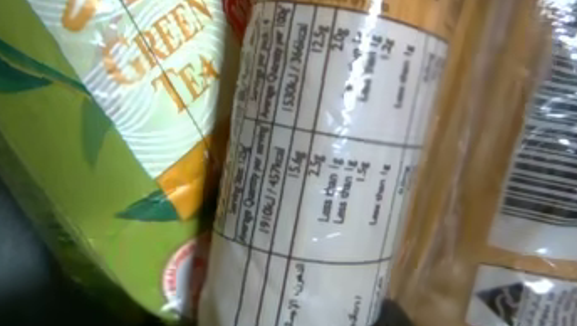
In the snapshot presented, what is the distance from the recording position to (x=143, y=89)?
76 mm

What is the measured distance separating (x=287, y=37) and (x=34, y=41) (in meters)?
0.034

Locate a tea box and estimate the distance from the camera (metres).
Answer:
(56, 57), 0.072 metres

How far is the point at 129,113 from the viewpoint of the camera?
0.076 metres

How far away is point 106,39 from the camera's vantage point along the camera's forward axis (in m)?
0.073

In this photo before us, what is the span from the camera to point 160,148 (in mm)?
78

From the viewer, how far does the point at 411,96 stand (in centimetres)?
7.2

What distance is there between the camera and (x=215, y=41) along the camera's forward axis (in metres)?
0.080

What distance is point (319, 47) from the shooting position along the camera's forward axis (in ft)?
0.222

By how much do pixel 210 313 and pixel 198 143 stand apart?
0.080ft

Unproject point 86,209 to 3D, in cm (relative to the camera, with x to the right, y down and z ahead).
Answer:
(-3.0, 0.7, 7.9)

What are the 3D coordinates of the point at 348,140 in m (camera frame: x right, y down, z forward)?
(0.007, -0.003, 0.069)

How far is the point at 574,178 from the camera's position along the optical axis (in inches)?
3.66

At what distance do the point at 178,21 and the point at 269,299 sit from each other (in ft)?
0.134

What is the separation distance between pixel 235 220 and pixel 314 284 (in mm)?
14
